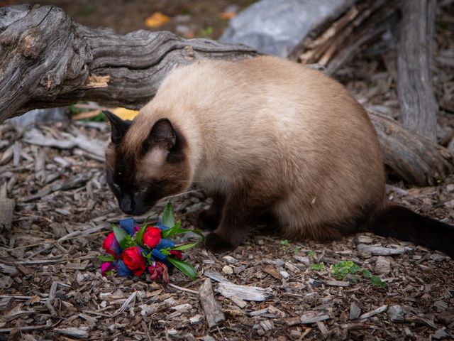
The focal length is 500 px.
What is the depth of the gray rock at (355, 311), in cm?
323.0
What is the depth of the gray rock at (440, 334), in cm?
300.4
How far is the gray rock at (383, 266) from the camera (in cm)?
376.6
